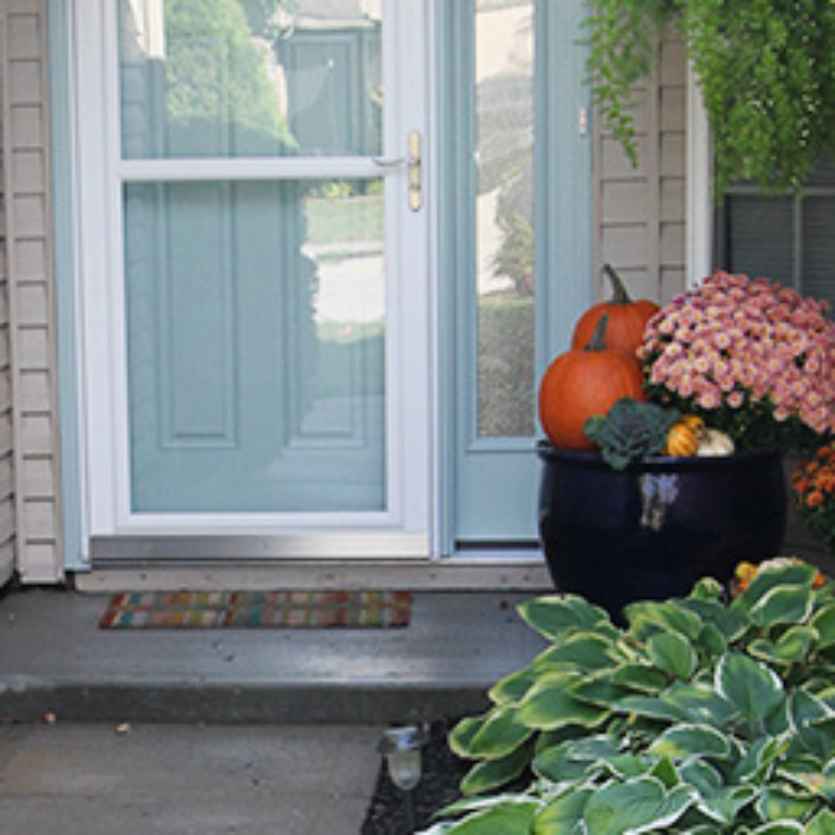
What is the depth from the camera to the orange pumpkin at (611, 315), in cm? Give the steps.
Edges: (610, 264), (572, 350)
True span across the view ≈ 24.8 cm
Span in pixels = √((610 - 572)² + (350 - 264)²) = 94 px
Focal length ≈ 2770 px
Depth = focal length × true span / span in pixels = 2770 × 24.8 / 94 = 730.8 cm
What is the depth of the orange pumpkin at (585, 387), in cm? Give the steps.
Edges: (586, 313), (586, 450)
True span across the view ≈ 35.2 cm
Span in pixels = 450 - 313 = 137 px
Depth = focal length × true span / span in pixels = 2770 × 35.2 / 137 = 711.7 cm
